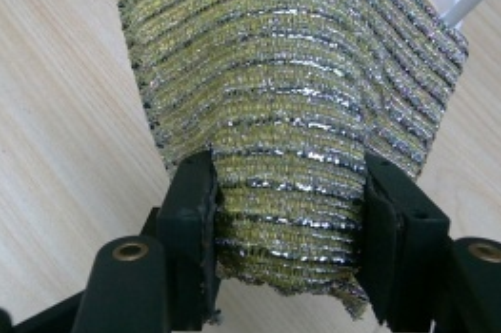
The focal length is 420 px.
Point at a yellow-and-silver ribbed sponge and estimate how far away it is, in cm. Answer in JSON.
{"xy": [296, 56], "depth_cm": 9.0}
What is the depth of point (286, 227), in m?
0.083
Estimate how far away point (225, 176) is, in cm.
8.8
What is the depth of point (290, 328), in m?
0.178
